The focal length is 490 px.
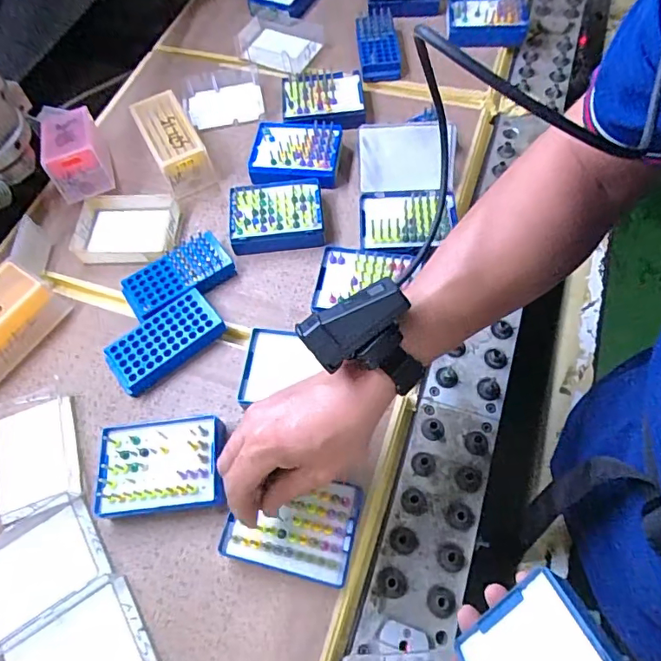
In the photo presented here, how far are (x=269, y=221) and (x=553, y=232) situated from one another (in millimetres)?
313

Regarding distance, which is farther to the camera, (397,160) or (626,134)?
(397,160)

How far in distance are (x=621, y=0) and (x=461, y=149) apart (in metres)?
0.552

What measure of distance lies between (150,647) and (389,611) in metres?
0.193

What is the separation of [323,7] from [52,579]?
83.9 centimetres

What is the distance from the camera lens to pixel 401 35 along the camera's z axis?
76.1cm

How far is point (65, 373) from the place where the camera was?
0.511m

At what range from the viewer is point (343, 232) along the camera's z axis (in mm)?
570

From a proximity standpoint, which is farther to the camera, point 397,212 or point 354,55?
point 354,55

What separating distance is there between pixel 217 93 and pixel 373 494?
58.0 cm

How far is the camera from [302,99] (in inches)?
25.01

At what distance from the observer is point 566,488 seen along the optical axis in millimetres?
388

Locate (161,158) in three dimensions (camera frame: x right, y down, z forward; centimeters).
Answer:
(-20.1, -20.5, 58.0)

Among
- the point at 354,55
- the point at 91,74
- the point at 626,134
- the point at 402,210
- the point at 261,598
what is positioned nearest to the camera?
the point at 626,134

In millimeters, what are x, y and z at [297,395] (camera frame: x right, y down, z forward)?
(-24, 48, 354)

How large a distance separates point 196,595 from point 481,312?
0.328 meters

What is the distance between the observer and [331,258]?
51.9cm

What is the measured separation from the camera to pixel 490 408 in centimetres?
47.5

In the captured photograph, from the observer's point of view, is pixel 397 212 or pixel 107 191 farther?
pixel 107 191

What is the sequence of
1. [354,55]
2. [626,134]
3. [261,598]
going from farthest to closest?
[354,55]
[261,598]
[626,134]

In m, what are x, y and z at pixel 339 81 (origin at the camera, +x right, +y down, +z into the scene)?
(0.012, -0.330, 0.646)

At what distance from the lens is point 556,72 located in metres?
0.687

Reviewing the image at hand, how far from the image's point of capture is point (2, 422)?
48.5 cm
